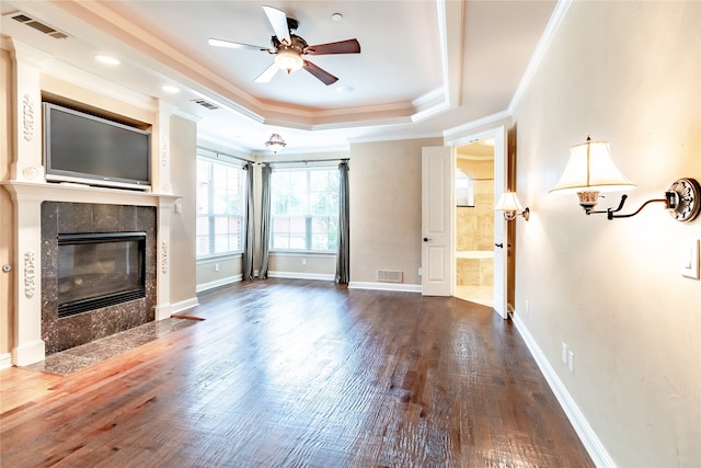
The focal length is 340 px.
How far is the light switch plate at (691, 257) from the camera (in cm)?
110.7
